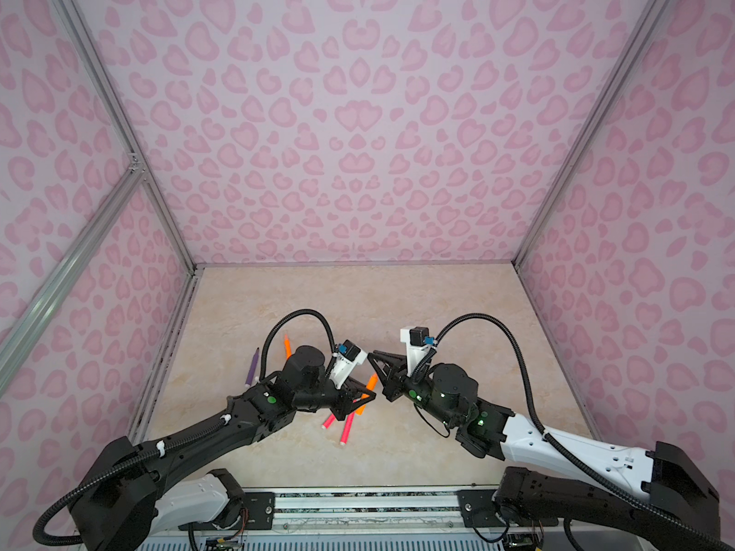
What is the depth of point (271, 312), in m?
1.101
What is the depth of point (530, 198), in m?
1.067
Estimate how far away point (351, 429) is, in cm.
86.5
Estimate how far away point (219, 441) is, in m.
0.507
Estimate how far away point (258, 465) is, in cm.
81.4
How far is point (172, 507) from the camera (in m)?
0.508
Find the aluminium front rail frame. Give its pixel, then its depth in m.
(375, 520), 0.739 m
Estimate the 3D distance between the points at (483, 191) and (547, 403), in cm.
62.8
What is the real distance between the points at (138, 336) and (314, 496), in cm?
64.5
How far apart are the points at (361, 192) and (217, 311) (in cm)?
59.8
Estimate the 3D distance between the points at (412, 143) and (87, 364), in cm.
97.5
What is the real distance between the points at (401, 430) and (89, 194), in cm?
92.8
